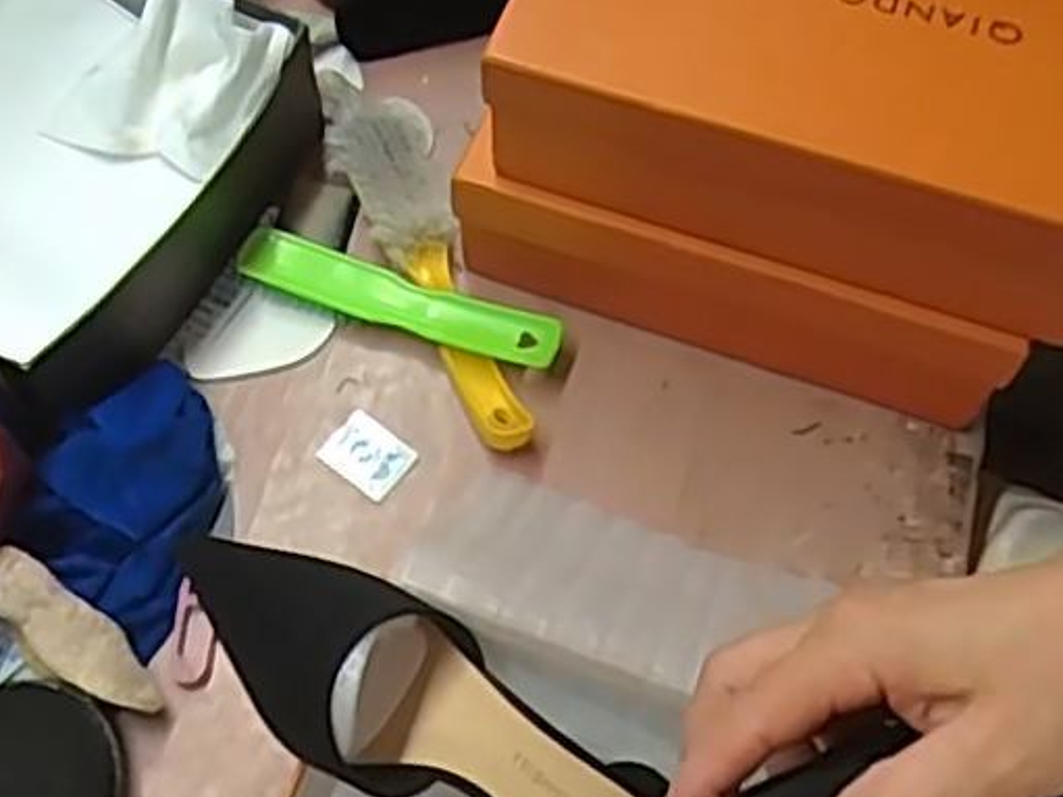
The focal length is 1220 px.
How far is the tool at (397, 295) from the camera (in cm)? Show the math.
Edge pixels: (242, 251), (561, 353)
True span across the line of sight ~ 18.8 cm
Apparent span = sqrt((561 - 242)**2 + (353 - 251)**2) = 335 px
Distance from the camera = focal length * true span / apparent span = 1220 * 18.8 / 335 = 68.5 cm
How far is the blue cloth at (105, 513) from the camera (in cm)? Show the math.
Edge pixels: (204, 396), (47, 569)
True span across the line of sight ~ 11.8 cm
Apparent span = sqrt((204 - 47)**2 + (569 - 396)**2) = 234 px
Distance from the camera = focal length * true span / apparent span = 1220 * 11.8 / 234 = 61.5 cm
